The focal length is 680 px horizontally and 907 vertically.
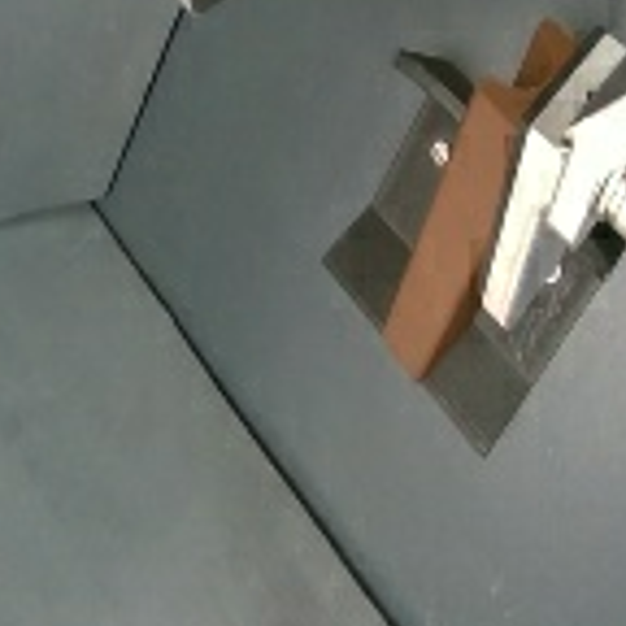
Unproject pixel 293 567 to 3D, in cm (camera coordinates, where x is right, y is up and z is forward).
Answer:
(-1.2, -12.0, 43.9)

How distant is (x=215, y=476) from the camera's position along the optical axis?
17.92 inches

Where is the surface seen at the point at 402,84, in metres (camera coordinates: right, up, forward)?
(0.052, 0.099, 0.386)

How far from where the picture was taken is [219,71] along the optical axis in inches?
17.59

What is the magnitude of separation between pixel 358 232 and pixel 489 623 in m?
0.188

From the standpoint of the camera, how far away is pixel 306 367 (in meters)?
0.446

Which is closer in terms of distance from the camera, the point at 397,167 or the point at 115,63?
the point at 397,167

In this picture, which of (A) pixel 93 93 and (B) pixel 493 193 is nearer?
(B) pixel 493 193

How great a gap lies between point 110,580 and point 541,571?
26.0cm

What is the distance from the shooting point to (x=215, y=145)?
0.458 m

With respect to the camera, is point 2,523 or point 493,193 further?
point 2,523

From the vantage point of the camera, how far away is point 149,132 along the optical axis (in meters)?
0.484

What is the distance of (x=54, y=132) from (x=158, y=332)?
13.1cm

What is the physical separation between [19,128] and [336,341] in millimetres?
253

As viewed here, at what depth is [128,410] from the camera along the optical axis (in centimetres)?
46.8

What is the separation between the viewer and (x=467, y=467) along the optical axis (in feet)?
1.313

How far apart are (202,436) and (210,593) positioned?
0.247 feet

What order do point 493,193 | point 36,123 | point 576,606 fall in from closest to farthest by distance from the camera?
1. point 493,193
2. point 576,606
3. point 36,123

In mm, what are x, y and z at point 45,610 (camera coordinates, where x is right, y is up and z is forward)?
(-166, -138, 432)

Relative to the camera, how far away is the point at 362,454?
0.434 m

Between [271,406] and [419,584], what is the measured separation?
127mm

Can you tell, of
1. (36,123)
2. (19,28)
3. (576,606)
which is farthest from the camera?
(36,123)

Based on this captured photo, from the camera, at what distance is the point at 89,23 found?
1.459 feet
